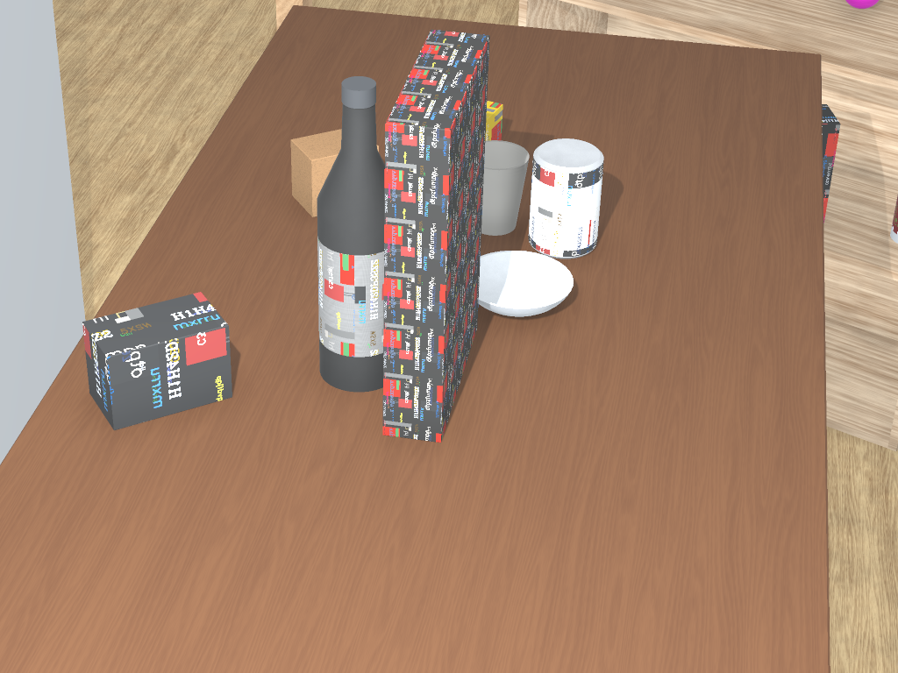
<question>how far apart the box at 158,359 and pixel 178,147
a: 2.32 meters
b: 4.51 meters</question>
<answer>a</answer>
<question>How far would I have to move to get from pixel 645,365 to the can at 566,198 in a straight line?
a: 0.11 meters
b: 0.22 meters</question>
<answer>b</answer>
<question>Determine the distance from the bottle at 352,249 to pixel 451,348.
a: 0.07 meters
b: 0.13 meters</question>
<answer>b</answer>
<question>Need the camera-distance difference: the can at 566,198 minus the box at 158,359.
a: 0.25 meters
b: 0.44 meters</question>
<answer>a</answer>
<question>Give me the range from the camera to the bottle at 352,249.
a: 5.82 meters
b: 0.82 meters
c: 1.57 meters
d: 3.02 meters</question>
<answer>c</answer>
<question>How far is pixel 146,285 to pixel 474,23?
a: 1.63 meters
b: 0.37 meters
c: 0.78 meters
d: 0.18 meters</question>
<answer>c</answer>
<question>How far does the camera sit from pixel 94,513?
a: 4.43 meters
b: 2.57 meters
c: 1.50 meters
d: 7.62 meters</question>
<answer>c</answer>
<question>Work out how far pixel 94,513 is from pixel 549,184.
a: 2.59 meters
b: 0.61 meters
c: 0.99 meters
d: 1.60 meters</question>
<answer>b</answer>
